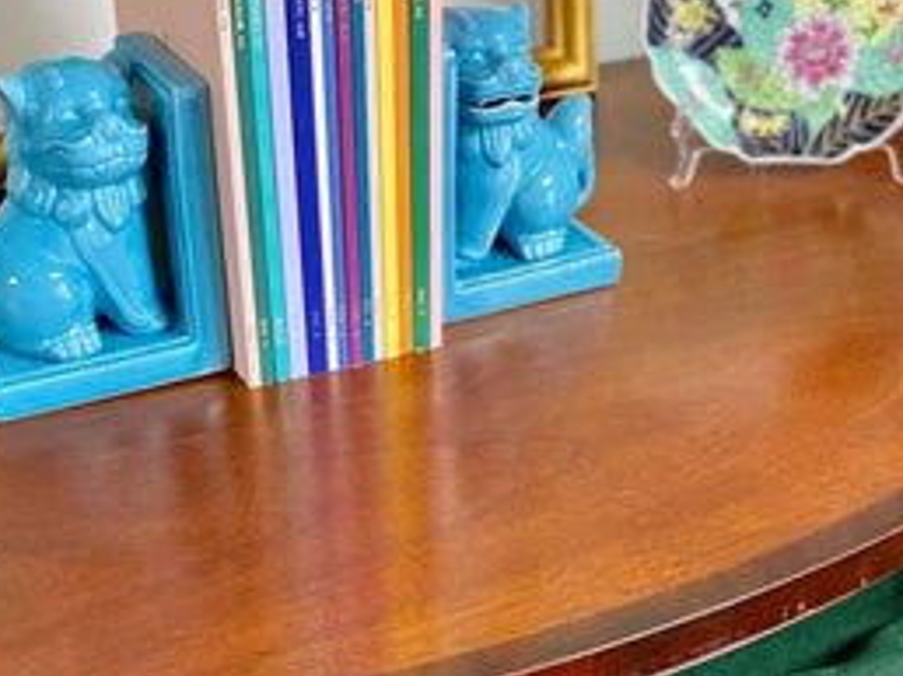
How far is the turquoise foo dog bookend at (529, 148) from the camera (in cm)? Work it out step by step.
Endpoints: (523, 1), (523, 308)
Physical size ≈ 14.5 cm
Size in pixels = 308 - 1 = 307 px
Focal length ≈ 1680 px
Depth = focal length × physical size / size in pixels = 1680 × 14.5 / 307 = 79.3 cm
